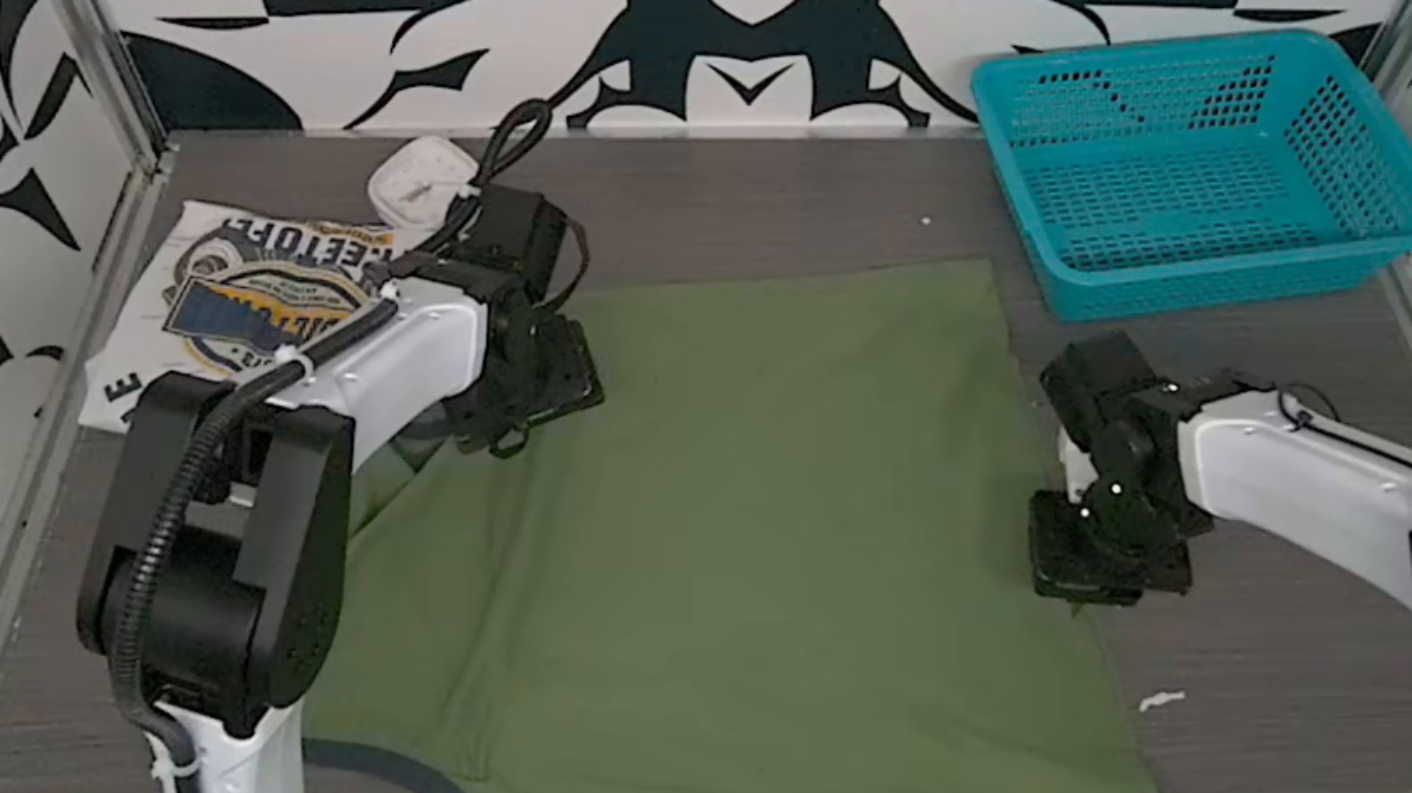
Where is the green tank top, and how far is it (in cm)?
(797, 579), 94.5 cm
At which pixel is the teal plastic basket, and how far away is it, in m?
(1243, 166), 1.217 m
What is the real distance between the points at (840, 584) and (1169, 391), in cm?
31.9
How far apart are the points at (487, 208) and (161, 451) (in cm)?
32.2
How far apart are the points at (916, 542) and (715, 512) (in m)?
0.153
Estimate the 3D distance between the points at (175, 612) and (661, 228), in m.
0.761
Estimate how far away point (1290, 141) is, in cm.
120.5
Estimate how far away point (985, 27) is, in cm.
119.3
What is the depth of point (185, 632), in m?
0.526
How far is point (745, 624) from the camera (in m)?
0.925
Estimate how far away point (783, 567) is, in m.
0.942
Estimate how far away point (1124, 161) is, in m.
1.218
